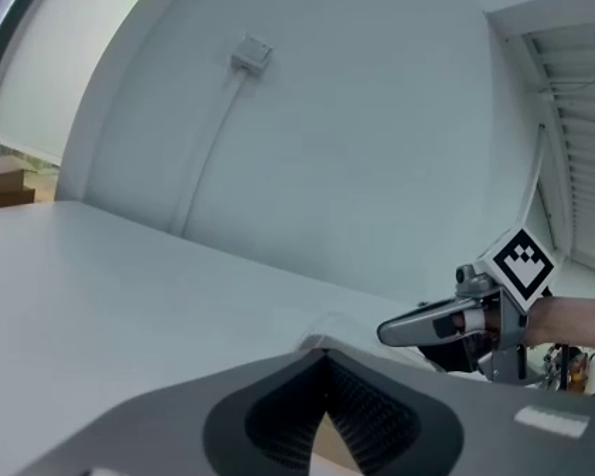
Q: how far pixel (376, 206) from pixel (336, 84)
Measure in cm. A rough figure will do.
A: 41
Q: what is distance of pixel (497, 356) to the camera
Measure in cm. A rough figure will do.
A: 14
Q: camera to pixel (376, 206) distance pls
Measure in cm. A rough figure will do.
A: 70
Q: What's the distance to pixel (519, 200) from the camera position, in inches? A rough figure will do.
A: 45
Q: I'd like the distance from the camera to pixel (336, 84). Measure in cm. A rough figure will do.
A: 55
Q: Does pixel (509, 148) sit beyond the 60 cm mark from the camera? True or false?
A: True
